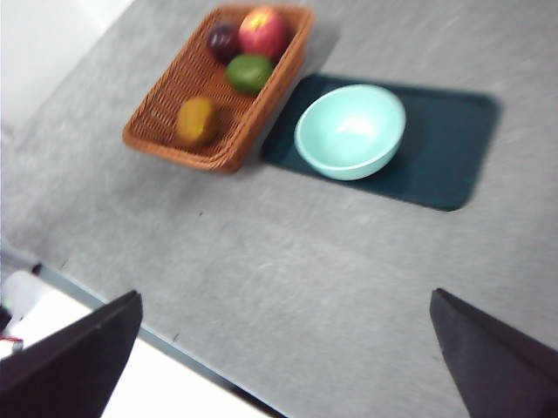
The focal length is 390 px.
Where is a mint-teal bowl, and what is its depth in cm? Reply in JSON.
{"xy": [350, 131], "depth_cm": 49.1}
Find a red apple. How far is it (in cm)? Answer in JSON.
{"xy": [264, 30], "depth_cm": 54.4}
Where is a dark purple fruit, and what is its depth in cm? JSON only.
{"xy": [223, 47], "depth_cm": 58.5}
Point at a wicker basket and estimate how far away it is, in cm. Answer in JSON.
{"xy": [194, 74], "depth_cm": 61.4}
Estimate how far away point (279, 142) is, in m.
0.534
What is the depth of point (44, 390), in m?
0.081
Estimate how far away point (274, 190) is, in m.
0.502
